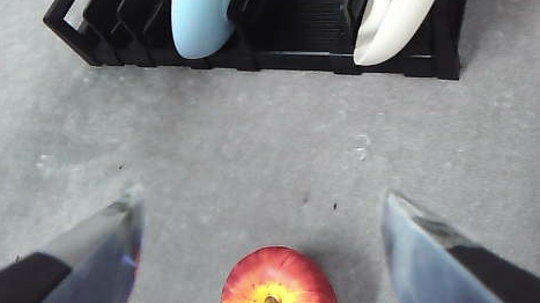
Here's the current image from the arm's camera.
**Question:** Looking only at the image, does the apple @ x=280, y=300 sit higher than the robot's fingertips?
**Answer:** No

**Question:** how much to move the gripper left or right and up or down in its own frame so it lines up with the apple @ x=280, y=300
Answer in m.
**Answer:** Right 0.009 metres; down 0.144 metres

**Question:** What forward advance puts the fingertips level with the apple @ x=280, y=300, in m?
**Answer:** About 0.126 metres

